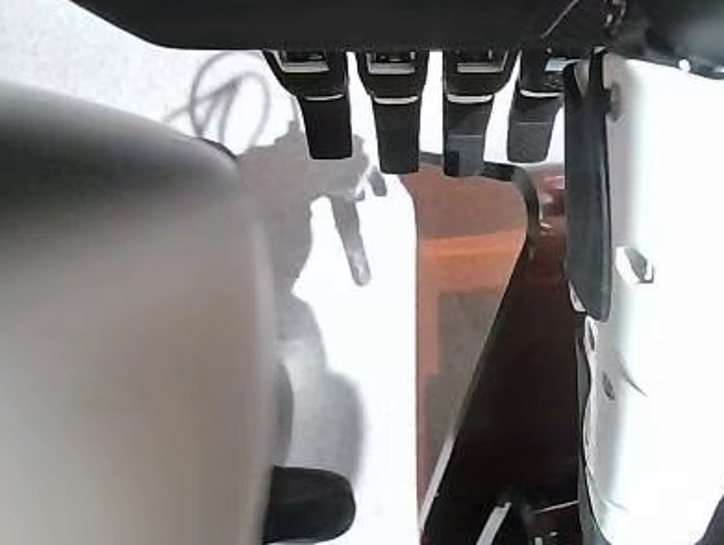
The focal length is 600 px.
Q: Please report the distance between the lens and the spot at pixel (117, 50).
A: roughly 22.2 inches
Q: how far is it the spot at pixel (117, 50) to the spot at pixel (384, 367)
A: roughly 15.4 inches
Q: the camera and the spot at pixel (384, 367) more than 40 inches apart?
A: no
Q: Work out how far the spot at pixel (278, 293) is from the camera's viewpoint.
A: roughly 23.8 inches
